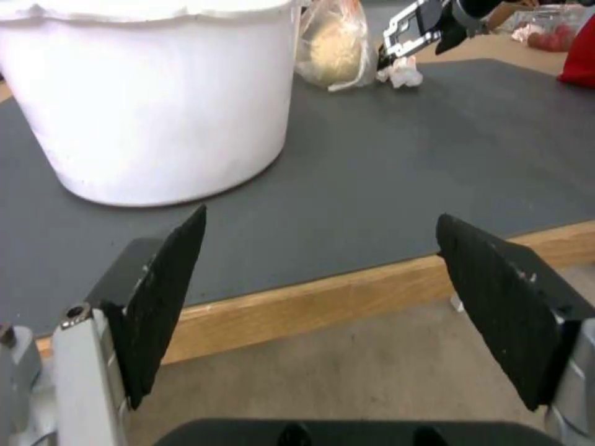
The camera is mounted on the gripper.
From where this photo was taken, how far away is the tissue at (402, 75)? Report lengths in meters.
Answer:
Close to 0.408 m.
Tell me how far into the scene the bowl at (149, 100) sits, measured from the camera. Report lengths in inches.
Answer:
About 6.2 in.
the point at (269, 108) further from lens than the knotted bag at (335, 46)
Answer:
No.
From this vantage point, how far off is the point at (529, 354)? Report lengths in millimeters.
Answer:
About 80 mm.
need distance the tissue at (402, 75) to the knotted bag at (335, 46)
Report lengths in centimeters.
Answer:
It comes to 10.2 cm.
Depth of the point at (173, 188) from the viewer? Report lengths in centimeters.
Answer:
Estimated at 18.9 cm.
